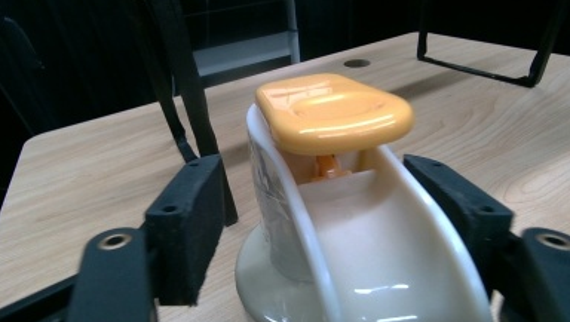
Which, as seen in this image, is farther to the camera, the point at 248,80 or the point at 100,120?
the point at 248,80

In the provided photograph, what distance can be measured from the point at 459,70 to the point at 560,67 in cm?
13.8

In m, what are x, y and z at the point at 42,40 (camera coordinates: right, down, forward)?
(-1.280, -0.635, 1.648)

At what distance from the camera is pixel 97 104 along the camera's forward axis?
192.1 centimetres

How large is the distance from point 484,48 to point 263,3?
5.323 ft

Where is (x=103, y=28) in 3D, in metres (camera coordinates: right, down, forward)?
(-1.016, -0.739, 1.756)

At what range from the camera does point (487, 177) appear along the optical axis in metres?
0.30

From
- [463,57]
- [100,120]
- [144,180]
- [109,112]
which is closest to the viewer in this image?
[144,180]

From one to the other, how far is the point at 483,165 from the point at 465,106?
0.14 meters

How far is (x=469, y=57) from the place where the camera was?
57.2 centimetres

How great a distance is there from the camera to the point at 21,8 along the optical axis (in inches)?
61.12

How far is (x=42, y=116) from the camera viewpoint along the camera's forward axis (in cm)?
127.4

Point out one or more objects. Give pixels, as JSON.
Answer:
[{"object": "container", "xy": [336, 233]}]

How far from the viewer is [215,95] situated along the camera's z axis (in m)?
0.54

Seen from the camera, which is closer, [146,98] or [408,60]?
[408,60]

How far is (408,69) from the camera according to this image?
21.73 inches

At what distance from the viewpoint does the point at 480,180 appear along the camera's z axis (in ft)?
0.97

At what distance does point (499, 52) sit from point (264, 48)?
1.61m
